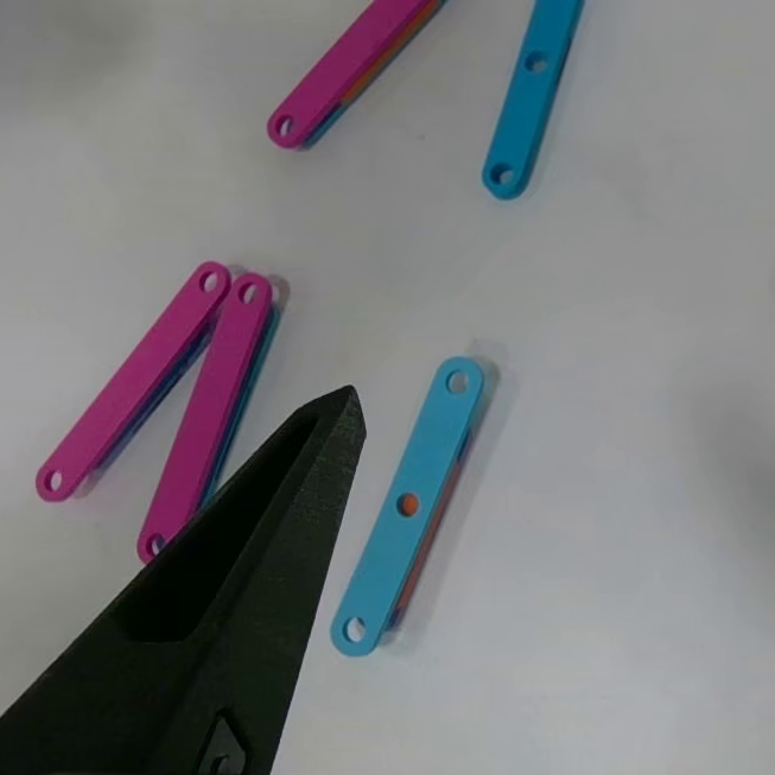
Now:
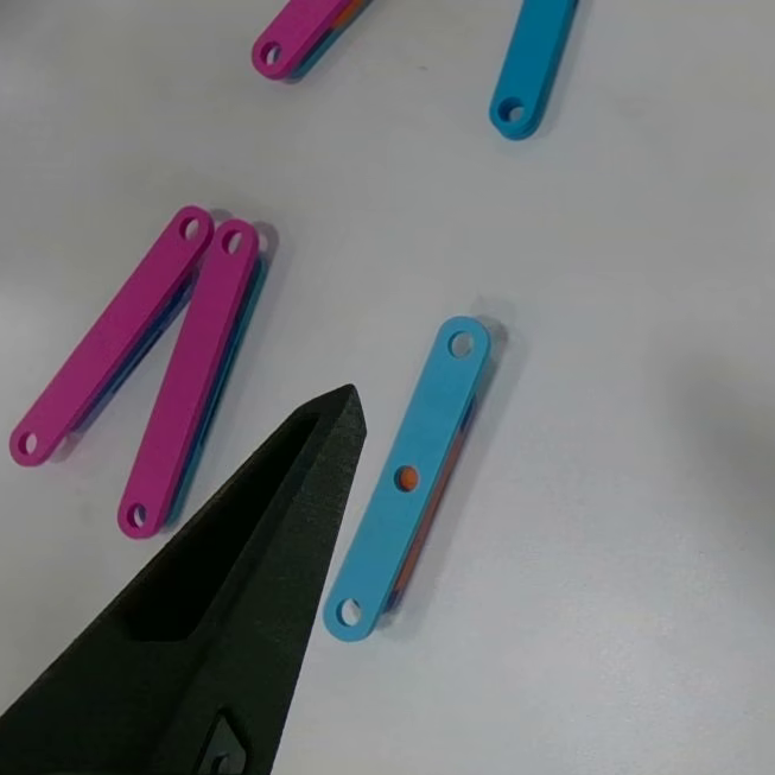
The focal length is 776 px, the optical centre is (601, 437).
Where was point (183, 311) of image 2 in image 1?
[201, 356]
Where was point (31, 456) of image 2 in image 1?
[56, 492]
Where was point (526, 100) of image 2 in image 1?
[515, 164]
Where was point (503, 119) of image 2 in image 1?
[494, 181]
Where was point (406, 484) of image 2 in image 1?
[407, 510]
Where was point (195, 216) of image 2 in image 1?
[213, 270]
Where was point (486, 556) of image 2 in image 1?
[481, 575]
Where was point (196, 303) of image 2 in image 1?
[214, 348]
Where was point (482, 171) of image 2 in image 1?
[475, 227]
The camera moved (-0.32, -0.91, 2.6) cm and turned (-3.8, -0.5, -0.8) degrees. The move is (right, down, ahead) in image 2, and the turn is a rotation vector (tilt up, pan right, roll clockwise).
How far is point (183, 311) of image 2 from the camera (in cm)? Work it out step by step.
In image 1: (201, 356)
Lens distortion: small
Corrected for the turn = (201, 356) rotated by (3.8, 0.5, 0.8) degrees = (207, 298)
Shift in x = 207 - 183 = 24 px
Pixels from centre = 207 - 601 = -394 px
Depth = (focal length · move right - pixels from centre · move ahead) / shift = (776 · (-0.32) - (-394) · 2.6) / 24 = (-248.32 - (-1024.4)) / 24 = 776.08 / 24 = 32.3 cm
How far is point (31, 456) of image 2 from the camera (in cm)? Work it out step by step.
In image 1: (56, 492)
Lens distortion: small
Corrected for the turn = (56, 492) rotated by (3.8, 0.5, 0.8) degrees = (67, 433)
Shift in x = 67 - 31 = 36 px
Pixels from centre = 67 - 601 = -534 px
Depth = (focal length · move right - pixels from centre · move ahead) / shift = (776 · (-0.32) - (-534) · 2.6) / 36 = (-248.32 - (-1388.4)) / 36 = 1140.08 / 36 = 31.7 cm
